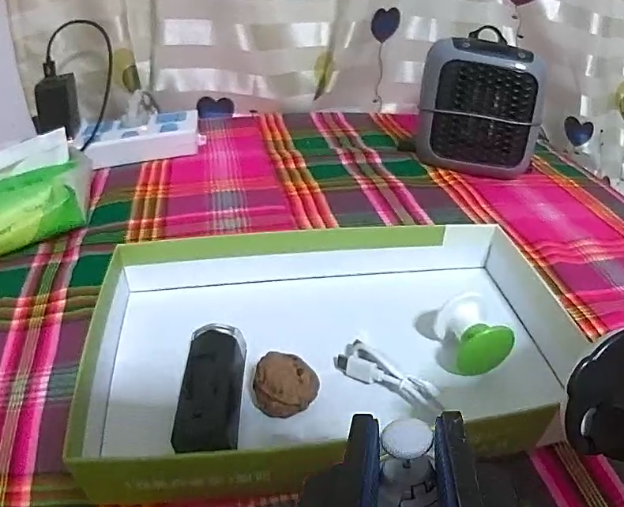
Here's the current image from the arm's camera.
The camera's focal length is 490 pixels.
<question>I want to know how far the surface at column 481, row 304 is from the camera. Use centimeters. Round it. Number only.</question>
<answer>25</answer>
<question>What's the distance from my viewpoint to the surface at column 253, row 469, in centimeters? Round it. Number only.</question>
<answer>17</answer>
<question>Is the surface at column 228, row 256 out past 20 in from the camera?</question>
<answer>No</answer>
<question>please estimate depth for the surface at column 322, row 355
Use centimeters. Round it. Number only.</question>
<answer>25</answer>
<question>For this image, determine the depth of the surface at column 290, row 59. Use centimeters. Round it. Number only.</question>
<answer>55</answer>
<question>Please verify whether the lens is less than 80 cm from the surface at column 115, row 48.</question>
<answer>Yes</answer>
